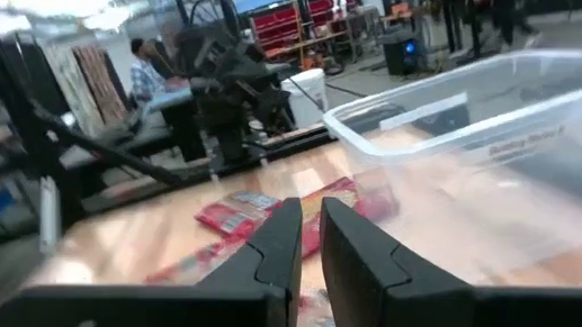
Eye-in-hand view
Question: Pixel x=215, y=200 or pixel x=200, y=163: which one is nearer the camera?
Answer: Pixel x=215, y=200.

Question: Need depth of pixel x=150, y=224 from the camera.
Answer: 25.9 in.

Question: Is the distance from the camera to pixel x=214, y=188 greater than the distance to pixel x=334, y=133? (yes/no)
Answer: Yes.

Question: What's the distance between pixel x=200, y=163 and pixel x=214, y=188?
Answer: 5.2 in.

